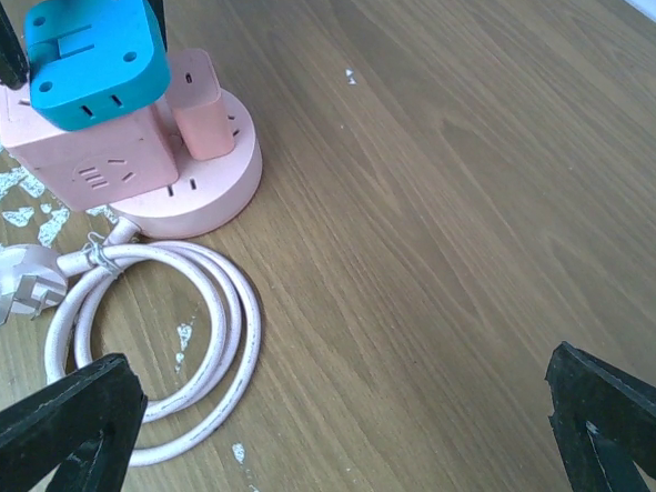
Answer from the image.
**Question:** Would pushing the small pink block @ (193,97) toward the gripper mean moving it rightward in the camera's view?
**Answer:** yes

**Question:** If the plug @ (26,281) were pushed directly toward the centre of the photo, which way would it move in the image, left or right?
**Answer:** right

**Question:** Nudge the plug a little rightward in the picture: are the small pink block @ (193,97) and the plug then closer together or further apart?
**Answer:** closer together

